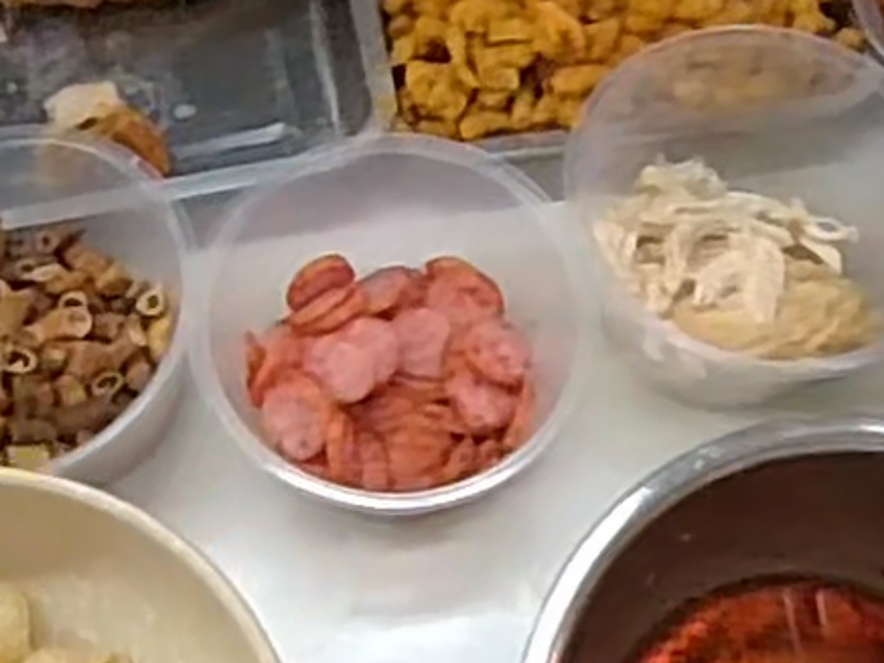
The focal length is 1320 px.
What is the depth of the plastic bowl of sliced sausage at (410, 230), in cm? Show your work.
Edge pixels: (194, 328), (581, 328)
Actual size ≈ 17.2 cm
Size in the image = 581 − 194 = 387 px
Distance from the camera = focal length × actual size ÷ size in the image = 1320 × 17.2 ÷ 387 = 58.7 cm
